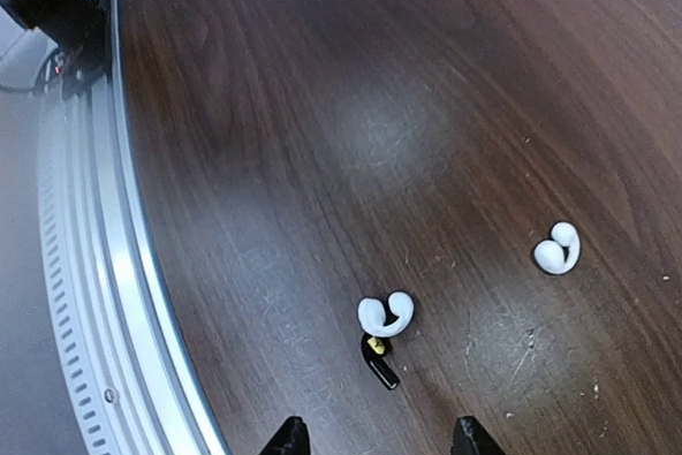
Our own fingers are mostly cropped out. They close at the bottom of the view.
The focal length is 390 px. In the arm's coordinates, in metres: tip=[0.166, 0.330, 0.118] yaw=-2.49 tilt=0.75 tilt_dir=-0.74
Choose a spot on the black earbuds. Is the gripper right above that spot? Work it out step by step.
Black earbuds: pixel (380, 362)
Spot straight below the gripper: (415, 395)
Gap right in the picture ≈ -0.017 m
Gap up in the picture ≈ 0.018 m
Picture right, in the arm's axes = (cos(yaw), sin(yaw)) = (cos(-2.49), sin(-2.49)) = (-0.795, -0.606)
Picture up, in the arm's axes = (-sin(yaw), cos(yaw)) = (0.606, -0.795)
Move = gap right × picture right + gap up × picture up = -0.017 × (-0.795, -0.606) + 0.018 × (0.606, -0.795) = (0.024, -0.004) m
New position = tip + move = (0.166, 0.330) + (0.024, -0.004) = (0.190, 0.326) m
Distance to move = √(0.024² + (-0.004)²) = 0.024 m
Lined up (within 0.02 m)? 0.024 ≥ 0.02, so no
